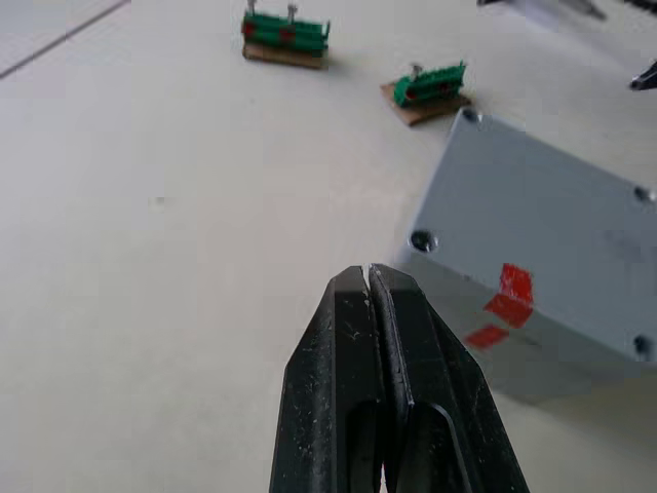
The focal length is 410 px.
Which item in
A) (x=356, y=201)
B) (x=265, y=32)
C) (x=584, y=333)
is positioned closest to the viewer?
(x=584, y=333)

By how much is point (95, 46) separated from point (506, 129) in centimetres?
20.8

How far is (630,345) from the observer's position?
4.11 inches

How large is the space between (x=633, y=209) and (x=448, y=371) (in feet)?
0.38

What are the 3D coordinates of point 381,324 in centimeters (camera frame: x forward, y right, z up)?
(7.4, 1.0, -1.5)

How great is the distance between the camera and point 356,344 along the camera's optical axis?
0.07 metres

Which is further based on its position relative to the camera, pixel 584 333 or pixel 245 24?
pixel 245 24

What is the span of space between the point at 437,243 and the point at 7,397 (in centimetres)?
13.8

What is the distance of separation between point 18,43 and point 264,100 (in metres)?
0.12

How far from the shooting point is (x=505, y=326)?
0.380ft

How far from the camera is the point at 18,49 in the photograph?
198mm

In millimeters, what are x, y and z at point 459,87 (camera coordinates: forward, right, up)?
(237, 77, 93)

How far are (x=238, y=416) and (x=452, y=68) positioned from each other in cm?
21.0

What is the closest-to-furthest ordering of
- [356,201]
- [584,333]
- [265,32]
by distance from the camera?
[584,333] < [356,201] < [265,32]

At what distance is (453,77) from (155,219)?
0.580 feet

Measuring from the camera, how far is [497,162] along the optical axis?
13.3 centimetres

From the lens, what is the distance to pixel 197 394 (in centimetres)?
13.4

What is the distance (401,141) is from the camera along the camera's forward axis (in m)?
0.22

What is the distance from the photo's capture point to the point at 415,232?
104 millimetres

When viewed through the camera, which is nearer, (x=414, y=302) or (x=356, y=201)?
(x=414, y=302)

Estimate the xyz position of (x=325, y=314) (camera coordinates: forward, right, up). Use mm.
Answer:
(74, -1, -13)

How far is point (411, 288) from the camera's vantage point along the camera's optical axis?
0.08 meters

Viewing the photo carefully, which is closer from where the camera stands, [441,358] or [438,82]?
[441,358]
